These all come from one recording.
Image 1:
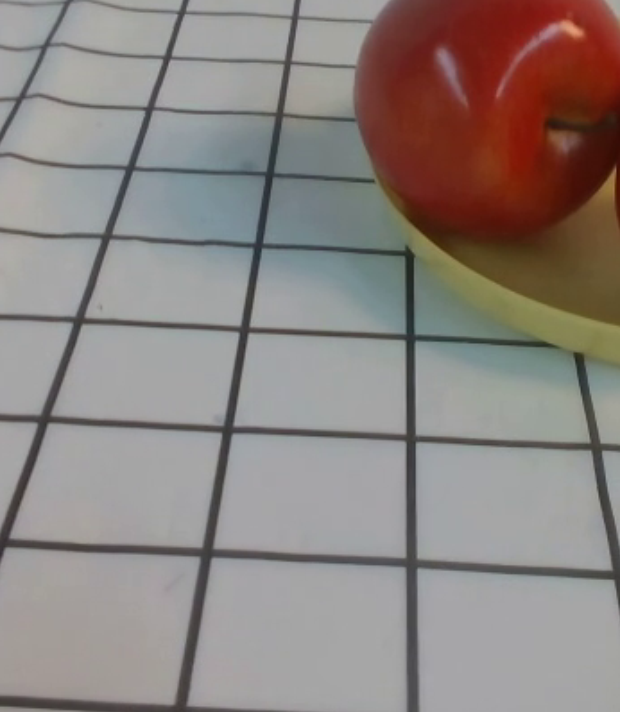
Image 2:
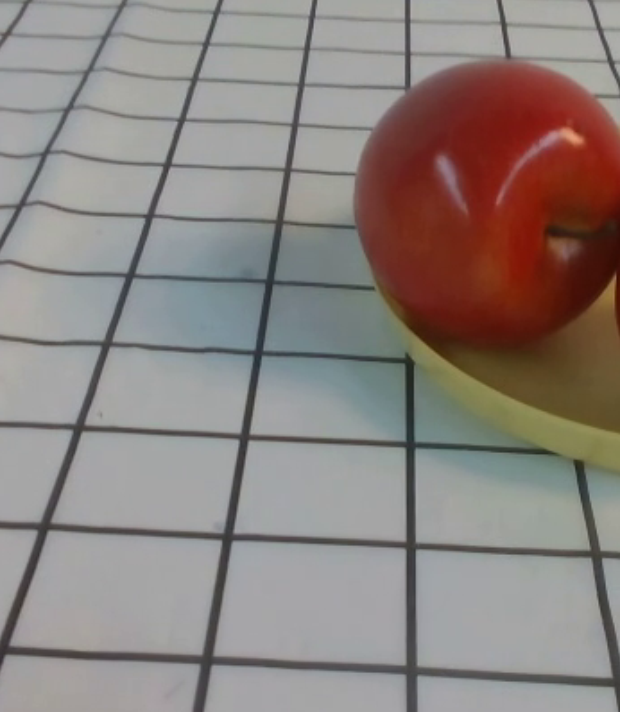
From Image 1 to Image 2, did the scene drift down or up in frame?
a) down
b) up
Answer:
a) down
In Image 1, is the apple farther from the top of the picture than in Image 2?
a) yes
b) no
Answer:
b) no
